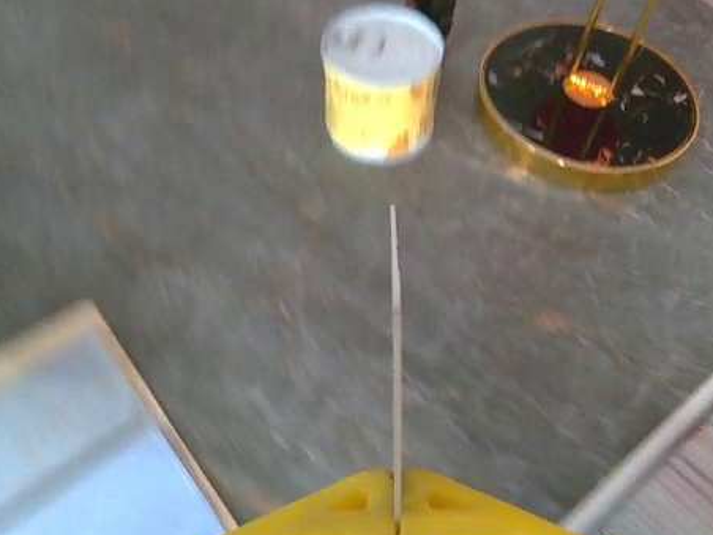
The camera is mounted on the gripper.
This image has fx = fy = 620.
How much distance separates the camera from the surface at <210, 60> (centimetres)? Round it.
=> Around 46 centimetres
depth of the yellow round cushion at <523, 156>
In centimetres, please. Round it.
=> I'd need a view that shows the yellow round cushion, and this one doesn't.
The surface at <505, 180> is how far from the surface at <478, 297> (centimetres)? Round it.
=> Around 9 centimetres
